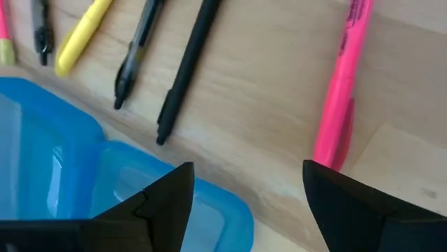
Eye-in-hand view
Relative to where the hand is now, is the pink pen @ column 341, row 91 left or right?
right

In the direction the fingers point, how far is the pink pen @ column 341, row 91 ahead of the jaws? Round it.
2 cm

